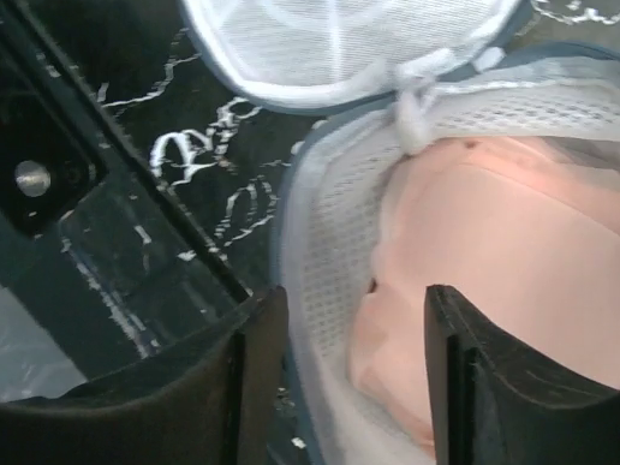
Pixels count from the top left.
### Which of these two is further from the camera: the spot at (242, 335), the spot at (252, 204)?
spot at (252, 204)

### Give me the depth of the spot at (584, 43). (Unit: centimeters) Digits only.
23.4

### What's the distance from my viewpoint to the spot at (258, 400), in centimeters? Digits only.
11.7

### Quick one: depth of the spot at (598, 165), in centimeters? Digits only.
24.0

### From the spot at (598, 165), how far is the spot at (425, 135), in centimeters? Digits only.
8.7

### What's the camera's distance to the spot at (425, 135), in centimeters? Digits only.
25.9

